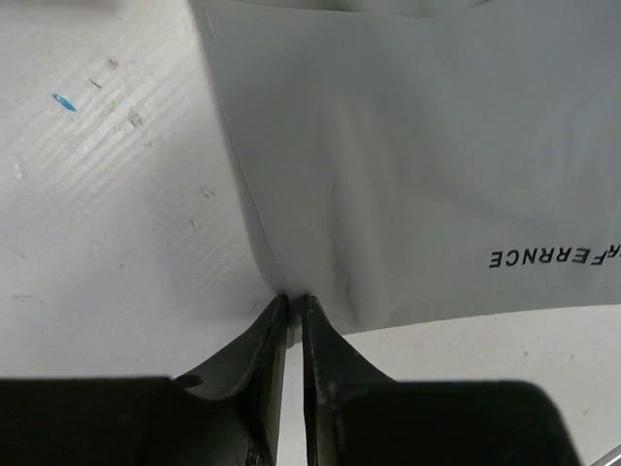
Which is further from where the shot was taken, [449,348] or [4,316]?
[449,348]

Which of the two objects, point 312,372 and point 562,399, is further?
point 562,399

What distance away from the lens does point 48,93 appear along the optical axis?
107 mm

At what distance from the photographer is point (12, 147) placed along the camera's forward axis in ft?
0.361

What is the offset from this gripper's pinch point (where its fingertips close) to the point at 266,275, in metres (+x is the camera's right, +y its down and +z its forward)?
(-0.011, -0.009, -0.003)

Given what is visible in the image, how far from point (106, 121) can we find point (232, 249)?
5.7 cm

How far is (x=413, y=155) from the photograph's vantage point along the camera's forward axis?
13.9 cm

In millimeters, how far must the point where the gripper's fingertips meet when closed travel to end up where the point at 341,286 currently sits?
20

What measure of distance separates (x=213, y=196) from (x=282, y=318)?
0.048m

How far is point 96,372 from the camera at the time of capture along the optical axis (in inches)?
5.75

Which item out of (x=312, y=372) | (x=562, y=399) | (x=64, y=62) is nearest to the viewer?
(x=312, y=372)

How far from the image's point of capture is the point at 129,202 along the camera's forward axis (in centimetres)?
12.4

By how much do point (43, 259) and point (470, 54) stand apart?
0.160 m

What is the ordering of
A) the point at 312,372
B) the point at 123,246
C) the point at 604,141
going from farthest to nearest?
1. the point at 604,141
2. the point at 123,246
3. the point at 312,372

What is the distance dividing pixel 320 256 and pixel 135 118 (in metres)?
0.079

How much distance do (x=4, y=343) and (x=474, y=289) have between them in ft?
0.614

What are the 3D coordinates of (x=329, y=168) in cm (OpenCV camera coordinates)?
(0.4, -2.4, 13.4)

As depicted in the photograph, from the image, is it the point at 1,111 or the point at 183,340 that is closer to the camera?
the point at 1,111

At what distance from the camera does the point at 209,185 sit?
0.417ft

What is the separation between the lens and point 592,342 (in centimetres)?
20.3

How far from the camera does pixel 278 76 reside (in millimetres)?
118

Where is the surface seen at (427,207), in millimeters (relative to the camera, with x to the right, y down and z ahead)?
(44, -11, 150)

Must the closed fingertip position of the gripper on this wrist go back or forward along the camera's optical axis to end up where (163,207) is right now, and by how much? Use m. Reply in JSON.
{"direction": "back", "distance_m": 0.022}

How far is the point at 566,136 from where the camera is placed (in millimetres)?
149

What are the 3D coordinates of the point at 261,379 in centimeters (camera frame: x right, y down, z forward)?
(-1.1, 2.7, 7.2)

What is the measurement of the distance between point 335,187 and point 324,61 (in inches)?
1.66

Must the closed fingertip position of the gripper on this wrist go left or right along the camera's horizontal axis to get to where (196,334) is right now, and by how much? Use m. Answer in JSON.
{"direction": "left", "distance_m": 0.039}
